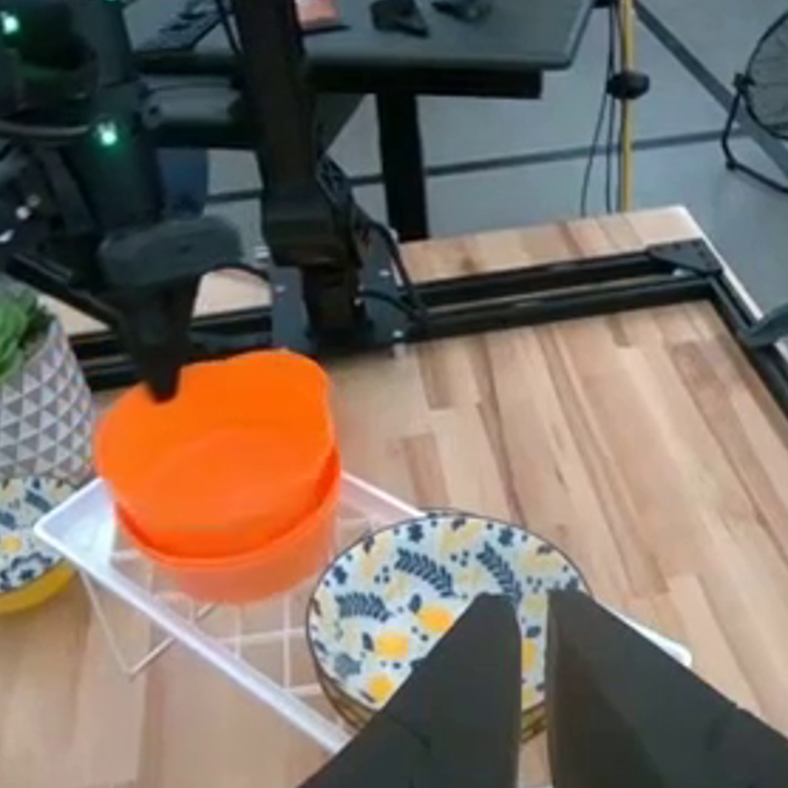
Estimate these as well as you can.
Prompt: Would the gripper, opening to 200 mm, be too small for the orange bowl @ (216, 463)? Reply YES or NO.
Response: NO

Prompt: left or right: which way should the orange bowl @ (216, 463) move to be centred horizontally in the shot?
Response: right

